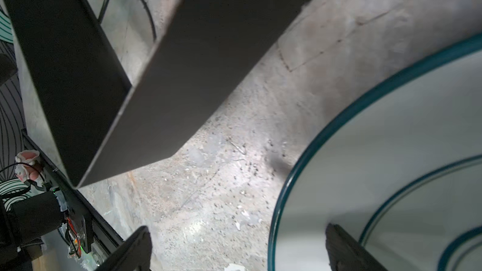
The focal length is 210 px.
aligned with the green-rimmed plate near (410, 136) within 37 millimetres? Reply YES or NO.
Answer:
NO
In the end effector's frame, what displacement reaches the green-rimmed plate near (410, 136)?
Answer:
right: 68 millimetres, up: 47 millimetres and forward: 5 millimetres
